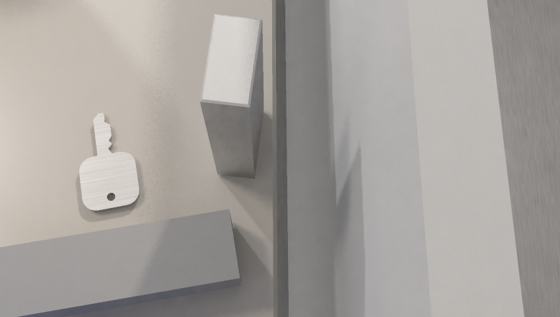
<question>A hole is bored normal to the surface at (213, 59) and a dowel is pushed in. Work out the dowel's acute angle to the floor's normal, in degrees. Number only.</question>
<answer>0</answer>
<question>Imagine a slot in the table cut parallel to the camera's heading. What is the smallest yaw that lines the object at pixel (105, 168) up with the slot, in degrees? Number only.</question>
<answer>14</answer>
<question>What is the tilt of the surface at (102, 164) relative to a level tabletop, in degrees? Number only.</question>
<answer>0</answer>
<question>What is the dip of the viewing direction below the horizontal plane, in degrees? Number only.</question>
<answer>72</answer>
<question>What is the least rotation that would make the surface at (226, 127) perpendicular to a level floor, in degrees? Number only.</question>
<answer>0</answer>
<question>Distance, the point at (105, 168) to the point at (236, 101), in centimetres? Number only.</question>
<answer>11</answer>
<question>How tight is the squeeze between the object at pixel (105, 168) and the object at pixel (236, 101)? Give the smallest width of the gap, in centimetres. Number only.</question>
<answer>4</answer>
